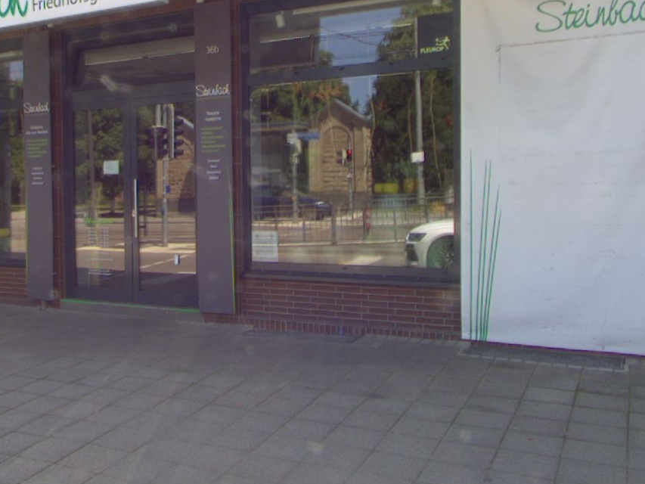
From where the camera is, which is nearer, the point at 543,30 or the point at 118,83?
the point at 543,30

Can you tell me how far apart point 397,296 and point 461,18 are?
2365 mm

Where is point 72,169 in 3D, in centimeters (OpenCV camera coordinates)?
(-283, -78, 806)

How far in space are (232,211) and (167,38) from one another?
2123 mm

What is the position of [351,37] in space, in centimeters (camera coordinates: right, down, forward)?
(32, -235, 895)

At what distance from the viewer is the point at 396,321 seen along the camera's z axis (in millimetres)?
6877

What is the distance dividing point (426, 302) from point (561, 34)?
2377 mm

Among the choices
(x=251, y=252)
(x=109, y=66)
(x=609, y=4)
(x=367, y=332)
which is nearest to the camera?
(x=609, y=4)

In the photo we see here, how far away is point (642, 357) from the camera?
6.21 meters

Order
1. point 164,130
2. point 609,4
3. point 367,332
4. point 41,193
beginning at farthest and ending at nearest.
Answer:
point 164,130 > point 41,193 > point 367,332 > point 609,4

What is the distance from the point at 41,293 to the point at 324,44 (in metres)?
4.50

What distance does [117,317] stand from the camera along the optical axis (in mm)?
7749

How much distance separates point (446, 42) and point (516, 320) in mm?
2312

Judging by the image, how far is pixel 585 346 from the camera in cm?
633

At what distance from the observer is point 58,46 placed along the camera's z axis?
315 inches

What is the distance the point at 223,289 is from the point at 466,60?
2998 mm

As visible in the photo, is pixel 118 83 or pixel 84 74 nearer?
pixel 84 74

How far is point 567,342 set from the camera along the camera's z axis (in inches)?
251

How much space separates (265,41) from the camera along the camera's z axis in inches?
338

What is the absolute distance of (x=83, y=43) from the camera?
8.45 m

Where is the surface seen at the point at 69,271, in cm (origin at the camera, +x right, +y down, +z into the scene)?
(-290, 34, 819)

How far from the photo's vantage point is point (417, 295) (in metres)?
6.82

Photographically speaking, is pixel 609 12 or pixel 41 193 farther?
pixel 41 193
